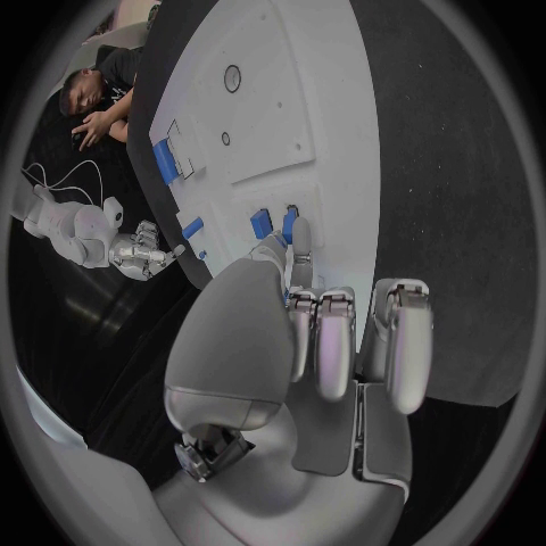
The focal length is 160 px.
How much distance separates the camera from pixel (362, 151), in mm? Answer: 88 mm.
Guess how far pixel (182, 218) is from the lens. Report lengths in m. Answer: 0.287 m.
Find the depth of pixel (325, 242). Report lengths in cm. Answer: 14.9 cm.
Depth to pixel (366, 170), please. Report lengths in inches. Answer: 3.7 in.
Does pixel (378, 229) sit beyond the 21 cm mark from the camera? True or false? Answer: False.
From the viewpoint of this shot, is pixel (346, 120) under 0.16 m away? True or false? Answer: True.
